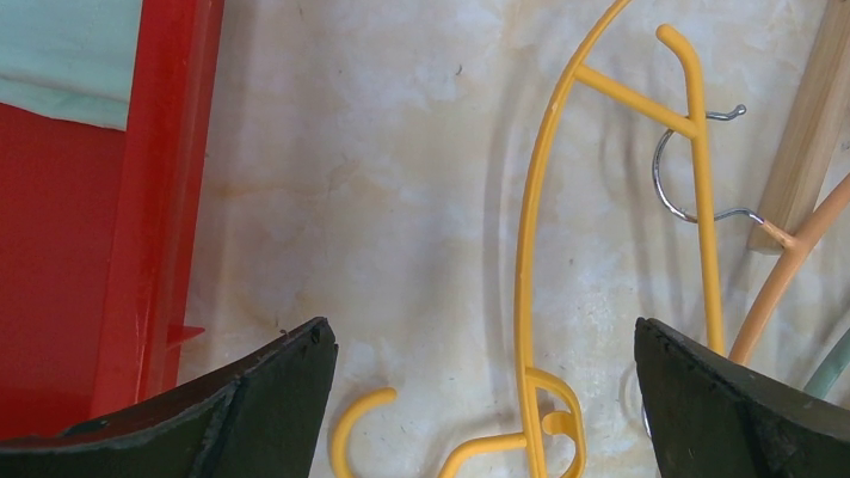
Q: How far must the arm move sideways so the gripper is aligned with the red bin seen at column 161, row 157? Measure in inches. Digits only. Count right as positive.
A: -4
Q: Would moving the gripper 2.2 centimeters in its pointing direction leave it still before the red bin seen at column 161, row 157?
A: Yep.
